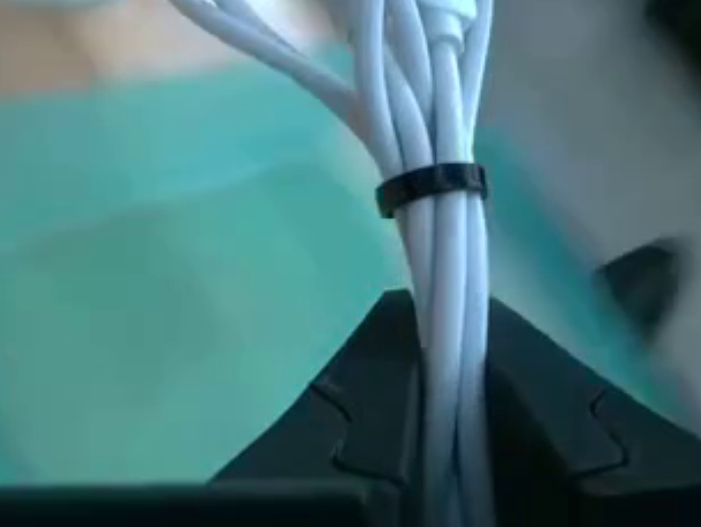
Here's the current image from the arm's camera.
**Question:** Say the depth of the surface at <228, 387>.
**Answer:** Its depth is about 9.6 inches.

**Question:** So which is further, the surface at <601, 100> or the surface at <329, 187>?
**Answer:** That would be the surface at <601, 100>.

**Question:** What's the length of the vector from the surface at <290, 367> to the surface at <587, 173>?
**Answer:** They're about 73.1 inches apart.

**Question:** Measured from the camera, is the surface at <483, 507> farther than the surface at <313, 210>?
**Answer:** no

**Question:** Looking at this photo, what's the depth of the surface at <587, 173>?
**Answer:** I'd estimate 77.7 inches.

